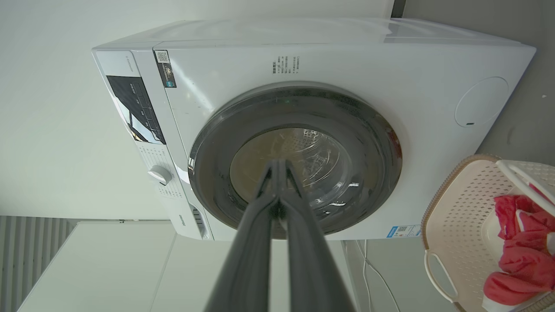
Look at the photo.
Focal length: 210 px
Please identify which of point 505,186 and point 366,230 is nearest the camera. Point 505,186.
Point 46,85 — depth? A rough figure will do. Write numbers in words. Ninety-seven centimetres.
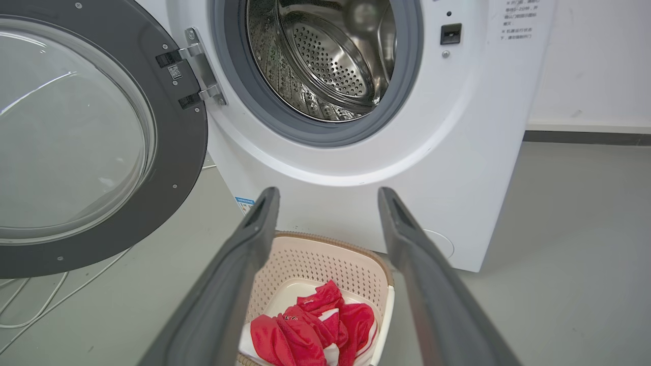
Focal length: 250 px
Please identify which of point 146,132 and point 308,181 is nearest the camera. Point 146,132.
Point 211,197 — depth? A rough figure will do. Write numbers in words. One hundred centimetres.
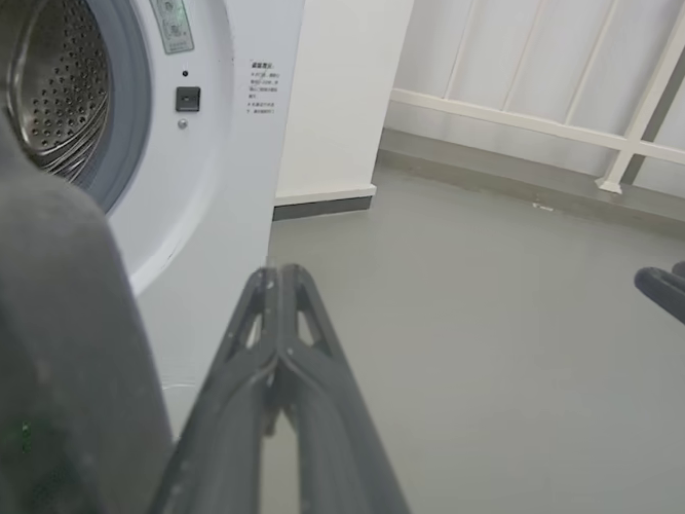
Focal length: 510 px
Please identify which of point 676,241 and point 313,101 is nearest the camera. Point 313,101.
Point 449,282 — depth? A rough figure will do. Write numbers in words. One hundred eighteen centimetres.
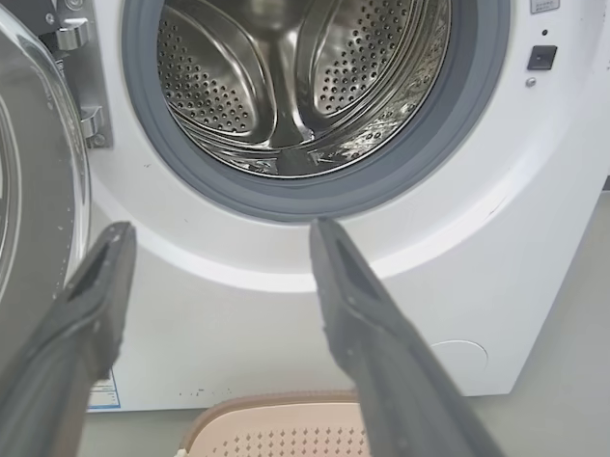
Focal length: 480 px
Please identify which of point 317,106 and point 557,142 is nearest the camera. Point 557,142.
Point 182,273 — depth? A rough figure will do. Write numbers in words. Fifty centimetres.
